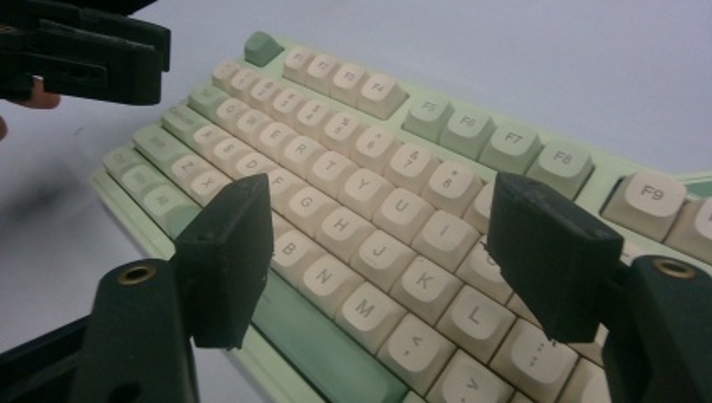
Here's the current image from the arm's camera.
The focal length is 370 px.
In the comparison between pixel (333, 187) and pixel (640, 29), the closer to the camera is pixel (333, 187).
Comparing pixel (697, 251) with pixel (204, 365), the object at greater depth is pixel (204, 365).
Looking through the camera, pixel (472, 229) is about 12.7 cm away.
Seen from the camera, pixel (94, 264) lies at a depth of 18.3 cm.
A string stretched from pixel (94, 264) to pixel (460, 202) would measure 18.0 cm.
